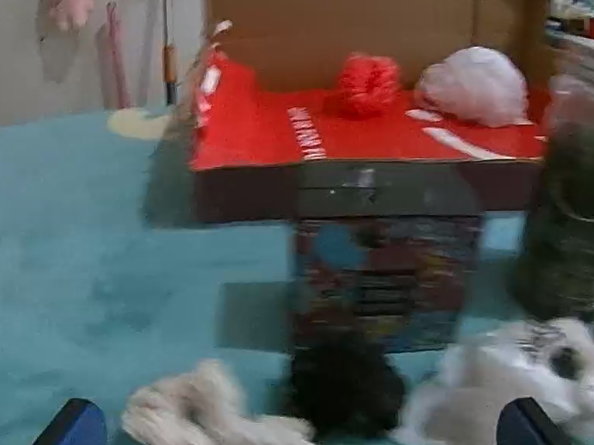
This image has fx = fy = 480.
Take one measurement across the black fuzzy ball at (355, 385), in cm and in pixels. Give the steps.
True size ≈ 4.2 cm
Opposite edges: (285, 384), (407, 386)
Size in the image = √((407 − 285)² + (386 − 384)²) = 122 px
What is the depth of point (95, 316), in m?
0.205
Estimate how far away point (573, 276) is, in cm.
18.6
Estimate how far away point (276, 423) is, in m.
0.135
